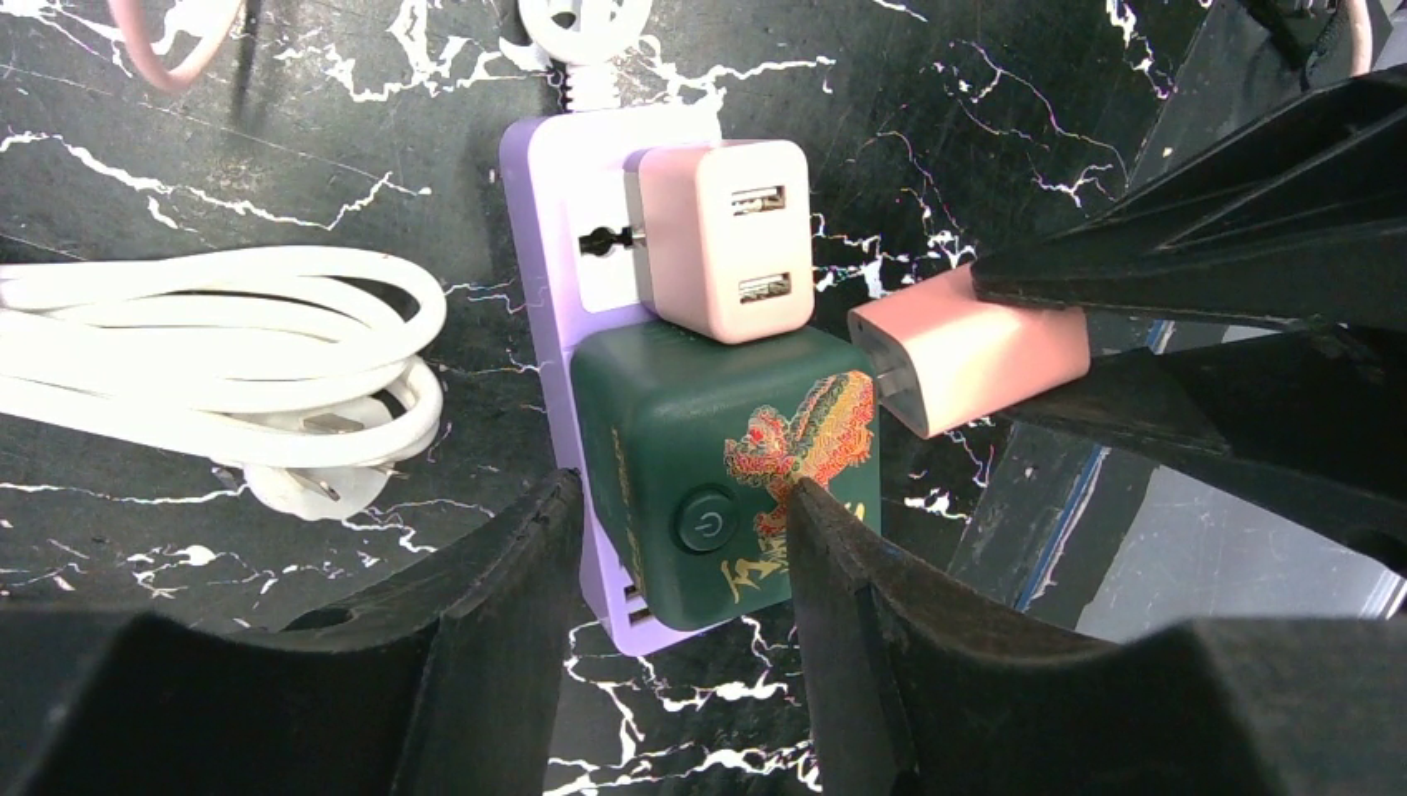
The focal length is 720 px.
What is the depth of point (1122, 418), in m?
0.157
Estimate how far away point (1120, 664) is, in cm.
3.9
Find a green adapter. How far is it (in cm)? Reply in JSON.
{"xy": [720, 422], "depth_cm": 13.9}
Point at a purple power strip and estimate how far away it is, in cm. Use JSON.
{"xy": [564, 153], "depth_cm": 16.7}
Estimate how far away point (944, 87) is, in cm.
24.7
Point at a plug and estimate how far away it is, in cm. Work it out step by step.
Position in the image: (720, 198)
Edge pixels: (716, 143), (729, 344)
Size in pixels = sqrt((729 - 716)^2 + (344 - 143)^2) = 201 px
Physical size ≈ 4.0 cm
Depth = focal length * physical size / size in pixels = 720 * 4.0 / 201 = 14.3 cm
